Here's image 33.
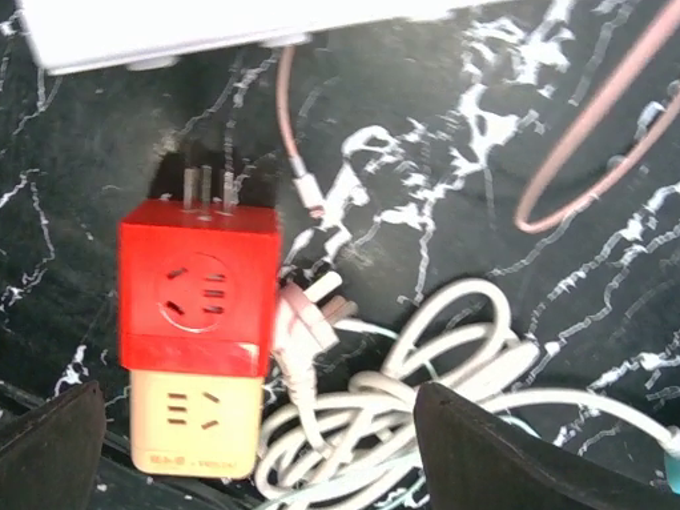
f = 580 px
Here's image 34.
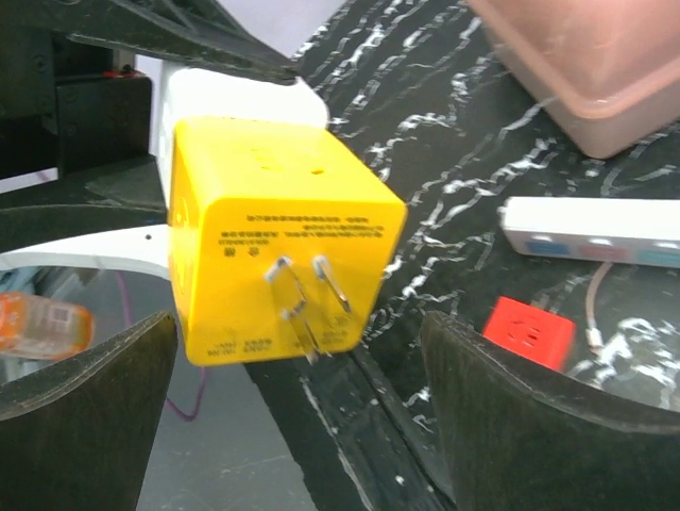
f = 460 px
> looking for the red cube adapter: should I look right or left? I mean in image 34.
Right
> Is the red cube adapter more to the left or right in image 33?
Left
